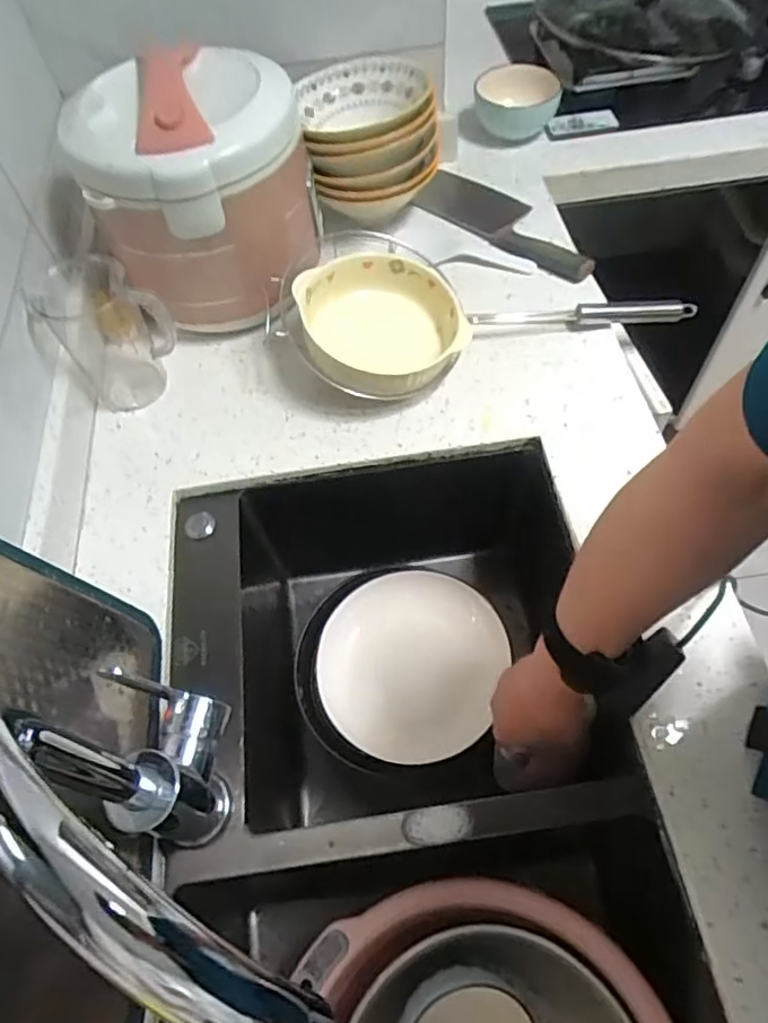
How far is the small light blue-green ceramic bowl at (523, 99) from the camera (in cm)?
90.3
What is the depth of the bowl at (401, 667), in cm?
62.4
